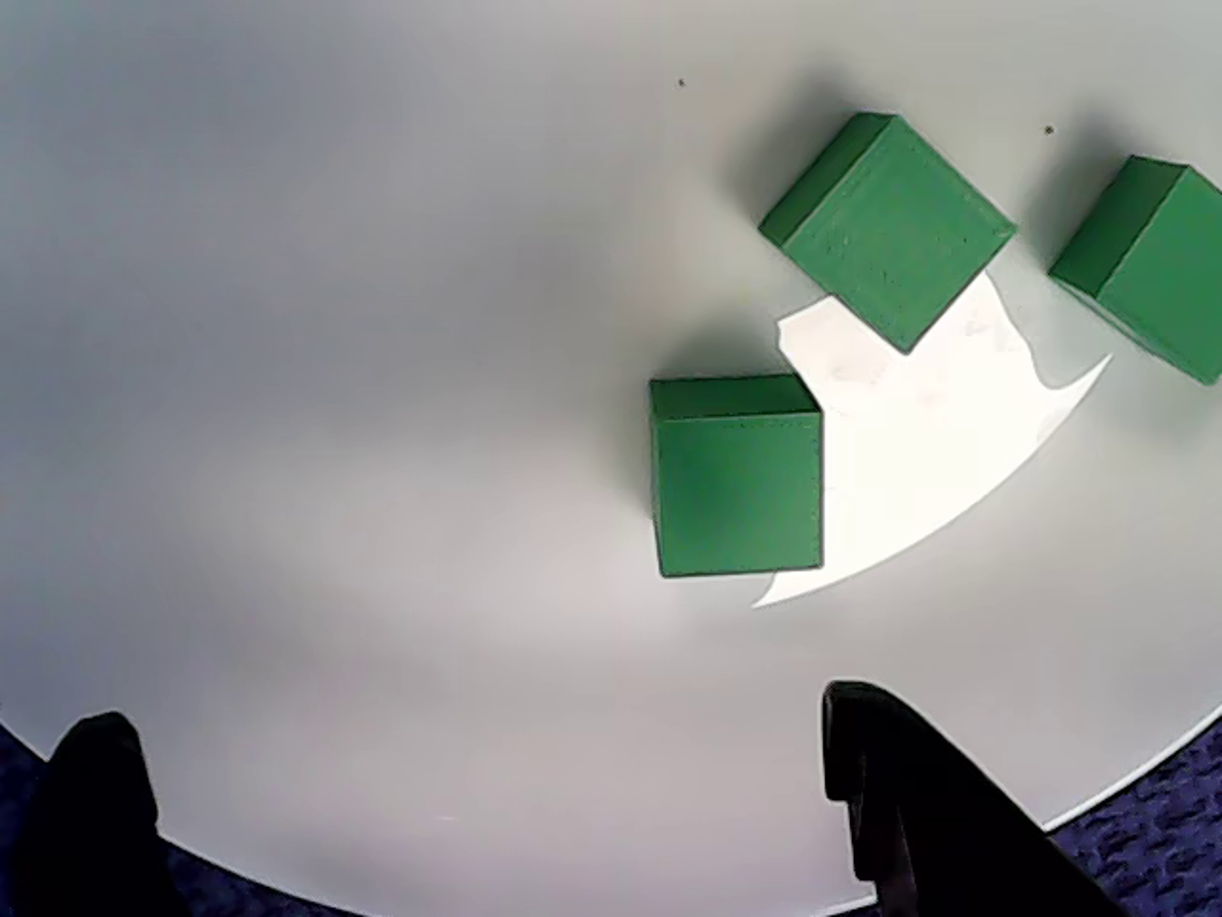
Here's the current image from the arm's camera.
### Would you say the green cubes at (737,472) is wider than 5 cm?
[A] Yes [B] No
B

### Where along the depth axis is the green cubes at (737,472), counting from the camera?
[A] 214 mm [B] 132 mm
B

